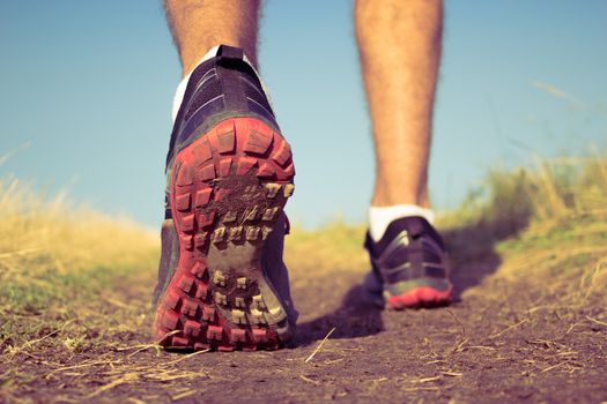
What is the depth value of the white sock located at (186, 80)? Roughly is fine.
0.80m
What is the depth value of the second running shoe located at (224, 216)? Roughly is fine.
0.71m
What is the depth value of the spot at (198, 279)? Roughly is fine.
0.74m
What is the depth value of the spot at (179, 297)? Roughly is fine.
0.74m
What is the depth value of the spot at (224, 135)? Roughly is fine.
0.70m
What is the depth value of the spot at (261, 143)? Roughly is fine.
0.70m
